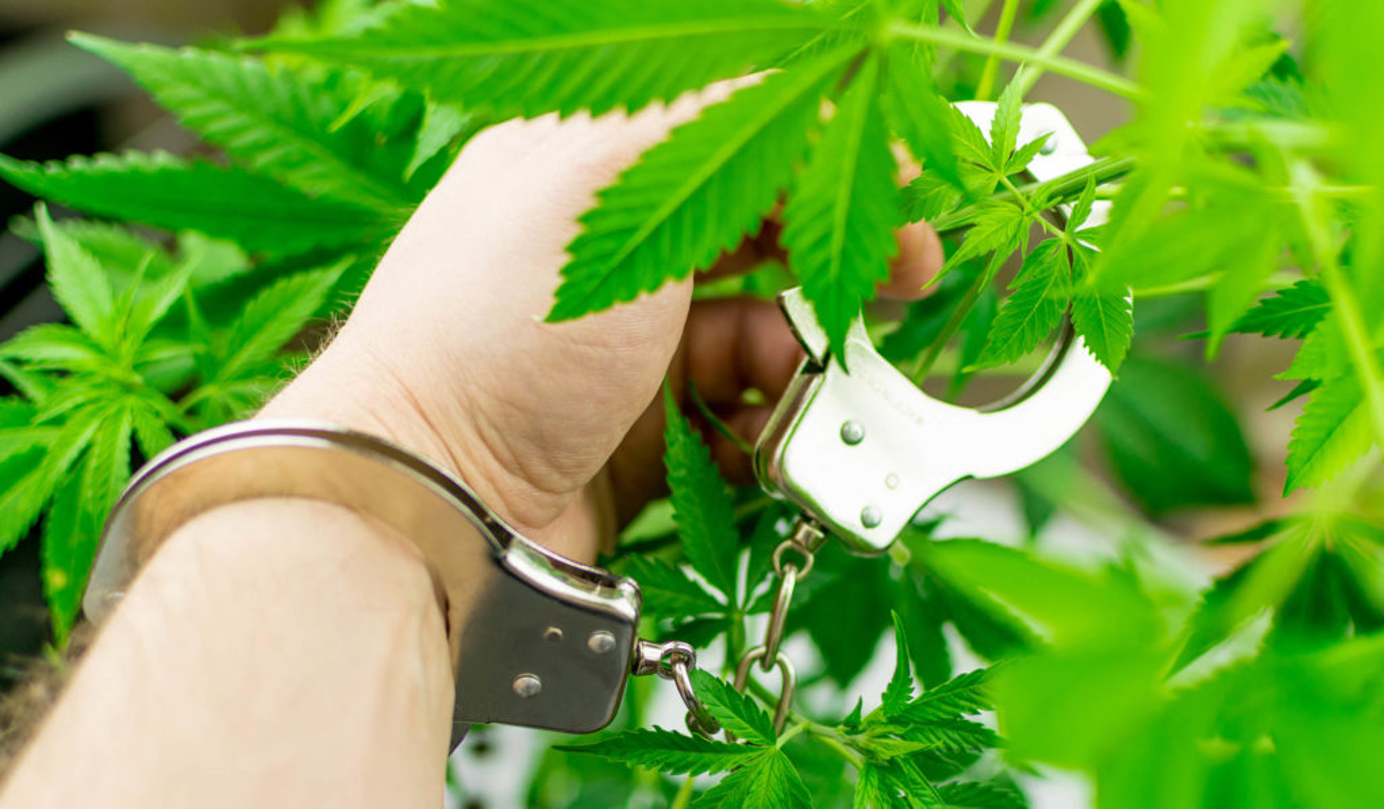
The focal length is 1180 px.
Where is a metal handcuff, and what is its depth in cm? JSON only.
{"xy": [595, 615], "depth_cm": 18.4}
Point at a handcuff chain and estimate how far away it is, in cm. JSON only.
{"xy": [783, 603], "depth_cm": 19.1}
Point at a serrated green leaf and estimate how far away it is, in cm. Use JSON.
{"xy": [280, 118], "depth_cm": 21.5}
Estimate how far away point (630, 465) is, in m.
0.282
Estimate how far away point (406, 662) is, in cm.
17.3
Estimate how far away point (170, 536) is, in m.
0.173
